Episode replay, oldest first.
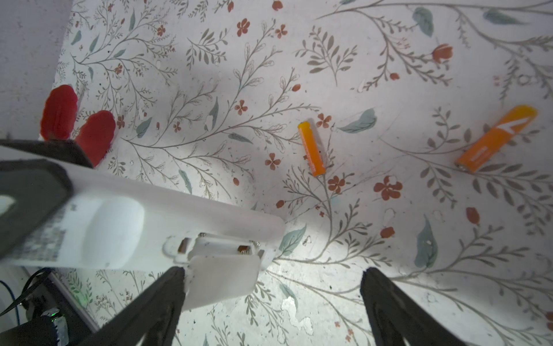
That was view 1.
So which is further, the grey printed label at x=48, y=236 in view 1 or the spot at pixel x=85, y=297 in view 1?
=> The spot at pixel x=85, y=297 in view 1
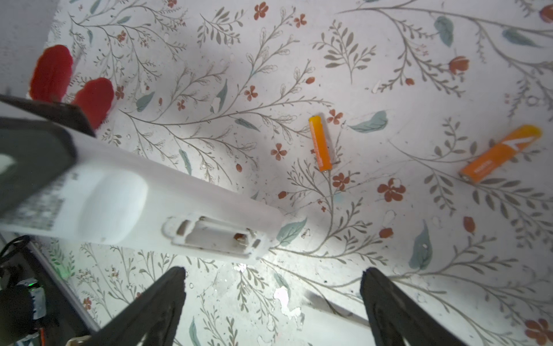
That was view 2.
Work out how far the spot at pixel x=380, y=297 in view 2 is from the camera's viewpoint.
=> Approximately 0.079 m
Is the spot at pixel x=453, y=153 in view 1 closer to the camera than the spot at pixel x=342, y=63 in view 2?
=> Yes
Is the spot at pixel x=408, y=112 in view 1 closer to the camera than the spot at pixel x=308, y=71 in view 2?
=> Yes
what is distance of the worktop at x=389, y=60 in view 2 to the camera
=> Approximately 0.151 m
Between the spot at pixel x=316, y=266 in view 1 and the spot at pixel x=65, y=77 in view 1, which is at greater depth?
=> The spot at pixel x=65, y=77 in view 1
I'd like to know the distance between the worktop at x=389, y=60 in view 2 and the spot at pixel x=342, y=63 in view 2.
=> Approximately 0.034 m
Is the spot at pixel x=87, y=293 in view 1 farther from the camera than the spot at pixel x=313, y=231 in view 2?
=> Yes
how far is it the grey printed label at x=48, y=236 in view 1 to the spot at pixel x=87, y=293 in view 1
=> Approximately 0.277 m
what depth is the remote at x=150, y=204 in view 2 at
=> Approximately 0.100 m
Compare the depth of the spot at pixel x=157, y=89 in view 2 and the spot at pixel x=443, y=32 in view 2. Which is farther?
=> The spot at pixel x=157, y=89 in view 2
